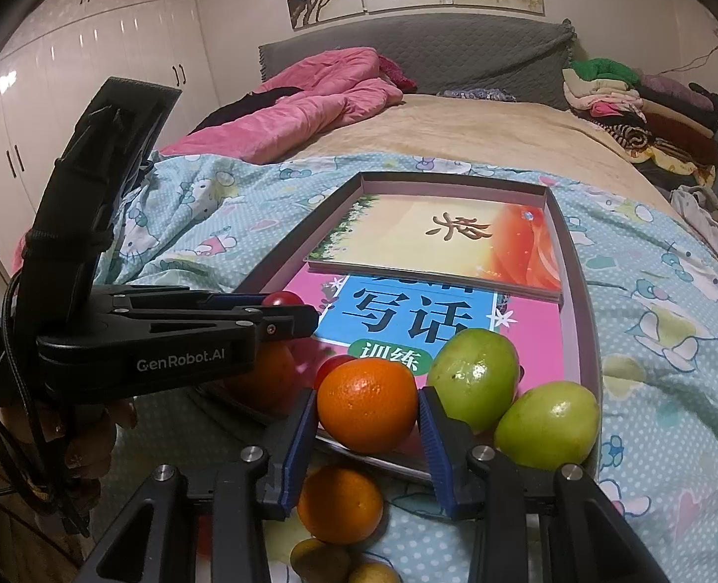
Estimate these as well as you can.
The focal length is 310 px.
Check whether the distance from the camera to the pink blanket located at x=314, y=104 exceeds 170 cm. No
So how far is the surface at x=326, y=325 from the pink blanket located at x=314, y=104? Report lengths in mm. 774 mm or so.
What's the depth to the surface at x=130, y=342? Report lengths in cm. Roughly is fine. Its depth is about 7 cm.
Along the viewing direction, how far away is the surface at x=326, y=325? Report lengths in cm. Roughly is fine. Close to 20 cm.
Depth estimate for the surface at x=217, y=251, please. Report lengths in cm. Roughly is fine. That's 30 cm.
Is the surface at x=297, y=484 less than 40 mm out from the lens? No
